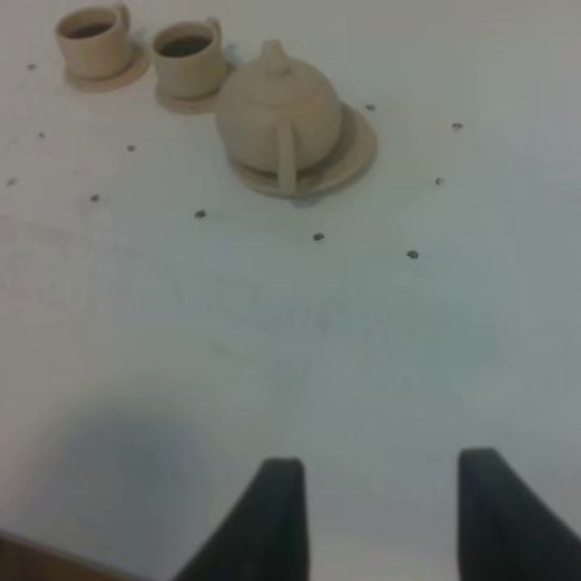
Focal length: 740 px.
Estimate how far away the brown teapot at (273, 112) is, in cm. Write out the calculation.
Actual span: about 8.4 cm
Edge pixels: (231, 76), (324, 157)
Apparent span = sqrt((324 - 231)^2 + (157 - 76)^2) = 123 px
Depth = focal length * actual span / apparent span = 740 * 8.4 / 123 = 50.5 cm
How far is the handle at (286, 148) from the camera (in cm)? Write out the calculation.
Actual span: about 5.0 cm
Edge pixels: (285, 121), (288, 195)
Apparent span = sqrt((288 - 285)^2 + (195 - 121)^2) = 74 px
Depth = focal length * actual span / apparent span = 740 * 5.0 / 74 = 50.0 cm
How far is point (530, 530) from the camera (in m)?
0.090
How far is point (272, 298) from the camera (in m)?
0.468
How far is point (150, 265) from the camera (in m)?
0.496
